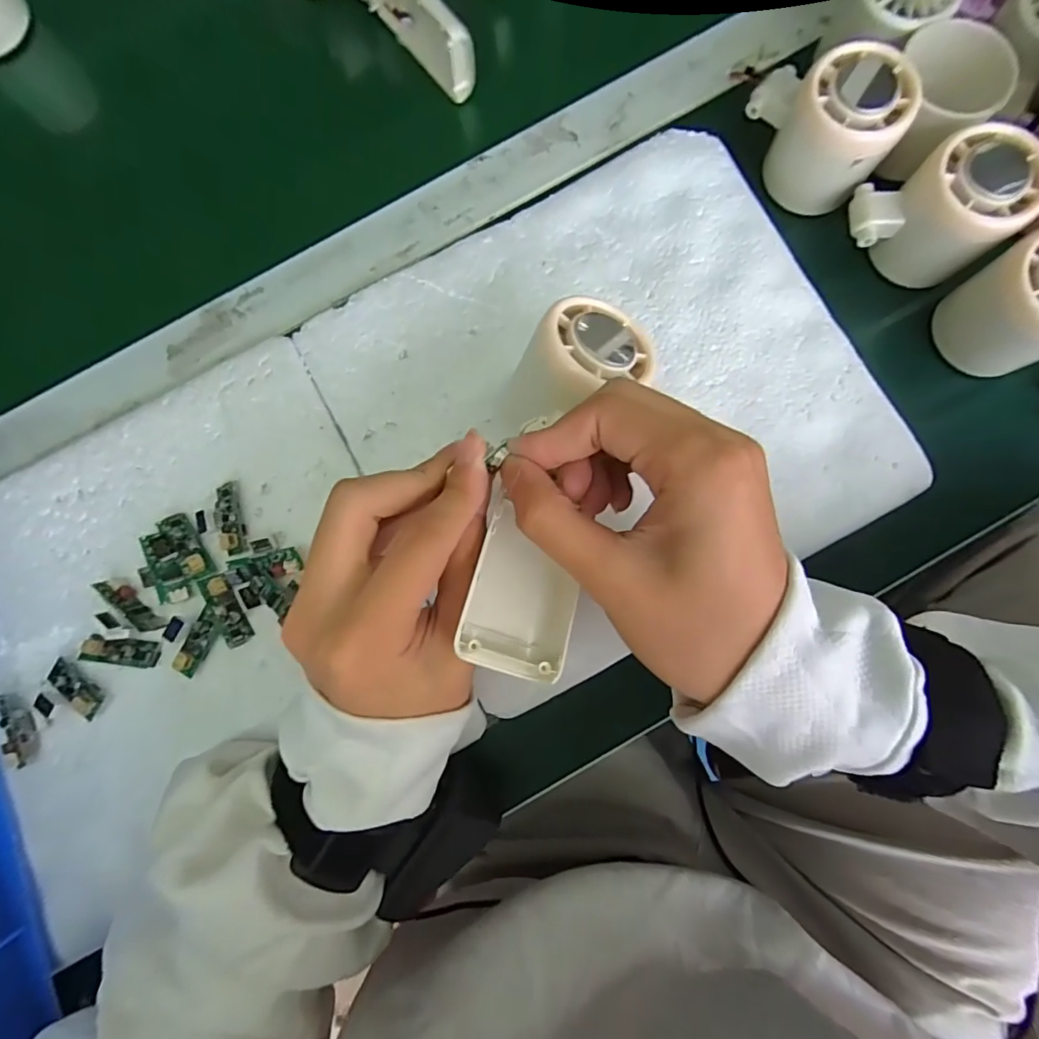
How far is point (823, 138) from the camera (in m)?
0.246
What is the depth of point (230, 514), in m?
0.271
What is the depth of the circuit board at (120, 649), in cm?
26.5
